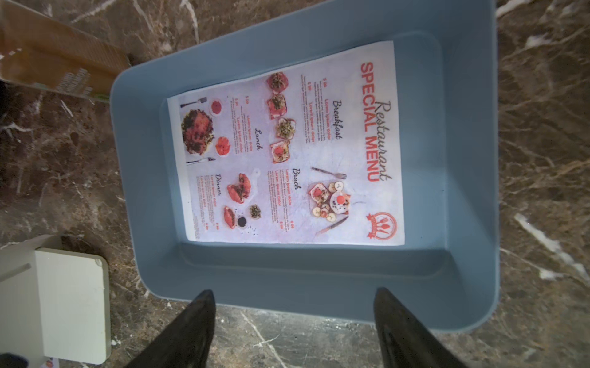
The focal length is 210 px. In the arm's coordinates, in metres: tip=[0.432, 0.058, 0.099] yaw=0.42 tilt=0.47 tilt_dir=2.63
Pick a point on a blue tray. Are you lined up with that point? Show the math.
Blue tray: at (288, 280)
Going straight down, the gripper lands at: (324, 238)
Gap right in the picture ≈ -0.029 m
Gap up in the picture ≈ -0.035 m
Picture right, in the arm's axes = (cos(yaw), sin(yaw)) = (cos(0.42), sin(0.42)) = (0.913, 0.408)
Picture up, in the arm's axes = (-sin(yaw), cos(yaw)) = (-0.408, 0.913)
Move = gap right × picture right + gap up × picture up = -0.029 × (0.913, 0.408) + (-0.035) × (-0.408, 0.913) = (-0.012, -0.044) m
Target = tip + move = (0.432, 0.058) + (-0.012, -0.044) = (0.420, 0.014) m
Length of the move = √((-0.012)² + (-0.044)²) = 0.046 m
Lined up (within 0.02 m)? 0.046 ≥ 0.02, so no
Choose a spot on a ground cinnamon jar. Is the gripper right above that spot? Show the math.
Ground cinnamon jar: at (60, 69)
Going straight down, the gripper lands at: (324, 238)
Gap right in the picture ≈ -0.204 m
Gap up in the picture ≈ 0.128 m
Picture right, in the arm's axes = (cos(yaw), sin(yaw)) = (cos(0.42), sin(0.42)) = (0.913, 0.408)
Picture up, in the arm's axes = (-sin(yaw), cos(yaw)) = (-0.408, 0.913)
Move = gap right × picture right + gap up × picture up = -0.204 × (0.913, 0.408) + 0.128 × (-0.408, 0.913) = (-0.238, 0.034) m
Target = tip + move = (0.432, 0.058) + (-0.238, 0.034) = (0.194, 0.092) m
Length of the move = √((-0.238)² + 0.034²) = 0.240 m
Lined up (within 0.02 m)? 0.240 ≥ 0.02, so no
